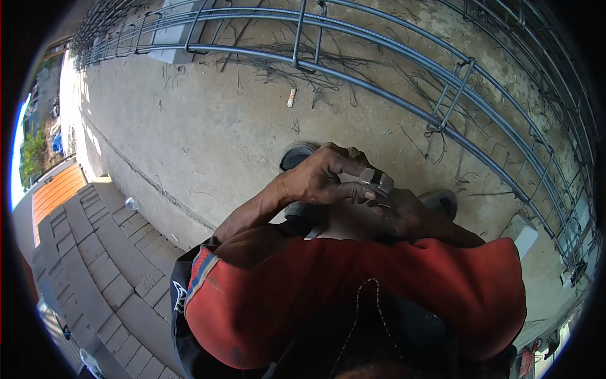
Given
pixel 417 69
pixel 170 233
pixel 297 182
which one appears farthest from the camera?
pixel 170 233

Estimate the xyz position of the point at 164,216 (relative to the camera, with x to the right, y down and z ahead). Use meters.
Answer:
(-0.773, 0.150, 0.810)

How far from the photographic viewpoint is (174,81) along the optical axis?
443 millimetres

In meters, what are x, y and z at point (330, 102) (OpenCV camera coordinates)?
(0.041, -0.180, 0.383)

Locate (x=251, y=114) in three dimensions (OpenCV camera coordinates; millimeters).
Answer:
(-146, -181, 445)

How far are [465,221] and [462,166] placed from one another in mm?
162

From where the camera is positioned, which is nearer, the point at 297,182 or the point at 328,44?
the point at 297,182

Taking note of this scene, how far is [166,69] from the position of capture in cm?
42.4

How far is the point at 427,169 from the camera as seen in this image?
386mm

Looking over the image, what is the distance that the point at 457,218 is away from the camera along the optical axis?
16.05 inches

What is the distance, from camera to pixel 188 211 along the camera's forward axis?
2.372 feet

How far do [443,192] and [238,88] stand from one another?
1.802ft

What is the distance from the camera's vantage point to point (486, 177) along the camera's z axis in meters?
0.34

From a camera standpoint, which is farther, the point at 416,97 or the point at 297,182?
the point at 416,97

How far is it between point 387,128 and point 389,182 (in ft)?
0.79

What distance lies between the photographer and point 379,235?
442 millimetres

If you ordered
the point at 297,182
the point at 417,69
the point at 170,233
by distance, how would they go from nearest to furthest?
the point at 297,182 < the point at 417,69 < the point at 170,233

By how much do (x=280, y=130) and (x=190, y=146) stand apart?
344 millimetres

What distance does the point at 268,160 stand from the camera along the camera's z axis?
491mm

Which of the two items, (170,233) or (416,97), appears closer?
(416,97)

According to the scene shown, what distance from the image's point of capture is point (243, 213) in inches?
11.17

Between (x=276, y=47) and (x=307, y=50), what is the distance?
2.75 inches

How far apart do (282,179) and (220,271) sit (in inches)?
6.44
